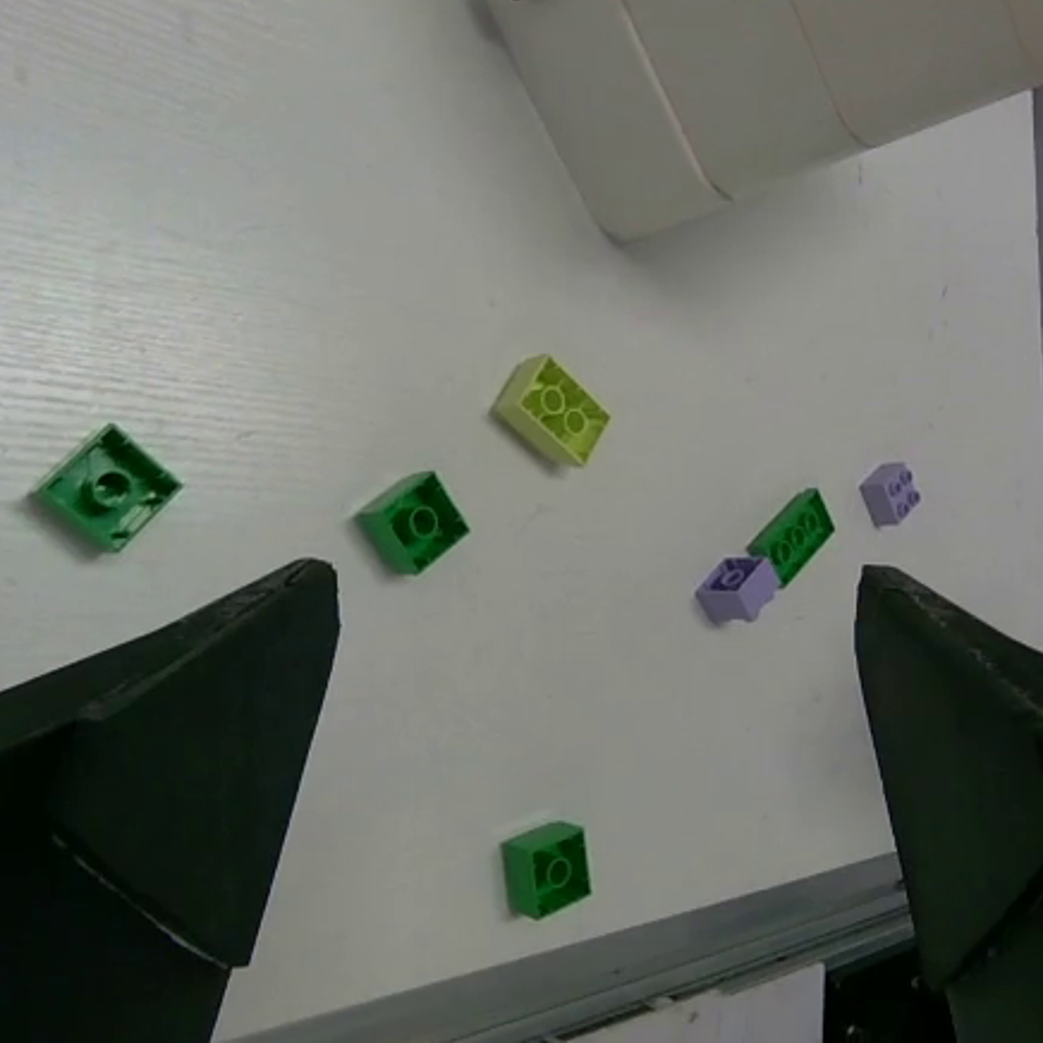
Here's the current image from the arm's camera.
> Width across the dark green lego located at (108, 486), please.
approximately 1.3 inches
> What's the camera's distance to the dark green lego located at (108, 486)?
approximately 12.7 inches
